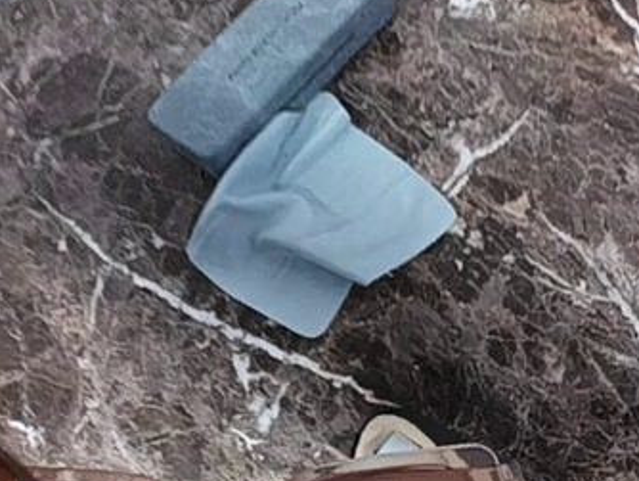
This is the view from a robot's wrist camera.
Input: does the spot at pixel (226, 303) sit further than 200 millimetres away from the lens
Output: Yes.
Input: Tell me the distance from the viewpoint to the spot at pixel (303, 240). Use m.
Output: Around 0.338 metres.
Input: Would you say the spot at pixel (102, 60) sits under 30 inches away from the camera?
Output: Yes.
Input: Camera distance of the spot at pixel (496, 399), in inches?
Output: 11.5 inches or so.
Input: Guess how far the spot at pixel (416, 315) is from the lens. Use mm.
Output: It's 320 millimetres away.
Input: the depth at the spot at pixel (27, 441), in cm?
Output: Roughly 34.6 centimetres from the viewpoint.
